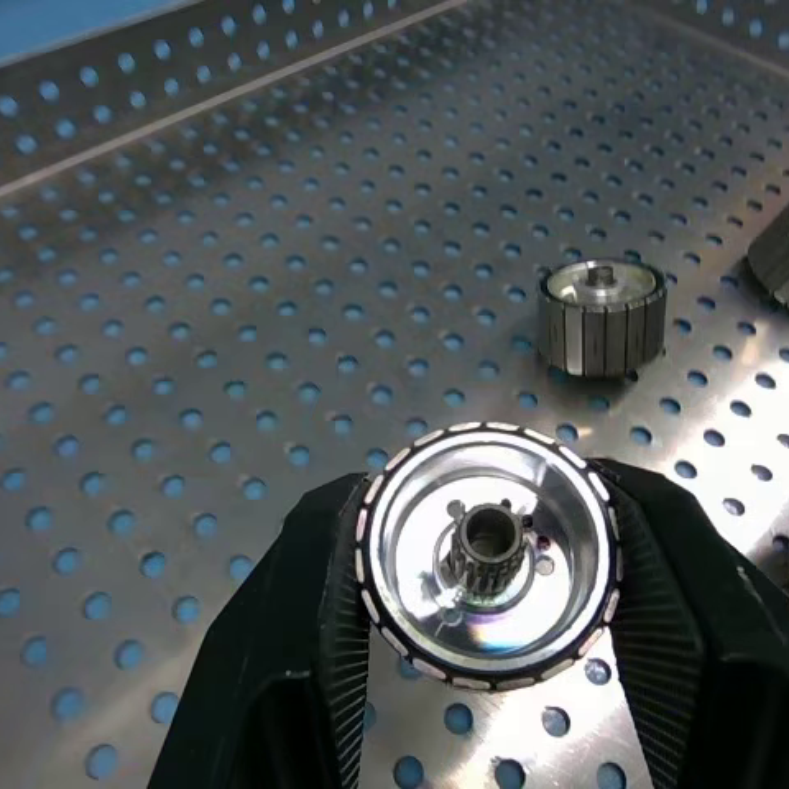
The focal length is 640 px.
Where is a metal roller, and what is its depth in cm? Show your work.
Position in the image: (602, 308)
Opposite edges: (540, 316), (665, 320)
Apparent size = √((665 − 540)² + (320 − 316)²) = 125 px
True size ≈ 3.7 cm
Depth = focal length × true size ÷ apparent size = 640 × 3.7 ÷ 125 = 18.9 cm
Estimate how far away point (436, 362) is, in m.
0.197
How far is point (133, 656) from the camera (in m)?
0.147
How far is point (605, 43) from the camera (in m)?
0.304
